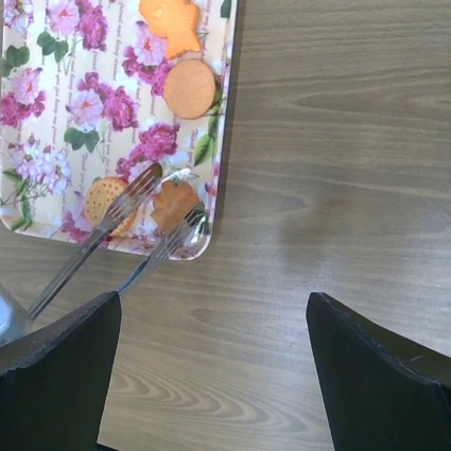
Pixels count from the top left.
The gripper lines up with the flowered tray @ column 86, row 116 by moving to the left.
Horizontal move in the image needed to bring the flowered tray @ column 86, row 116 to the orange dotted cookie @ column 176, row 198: right.
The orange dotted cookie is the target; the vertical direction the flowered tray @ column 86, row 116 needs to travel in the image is down.
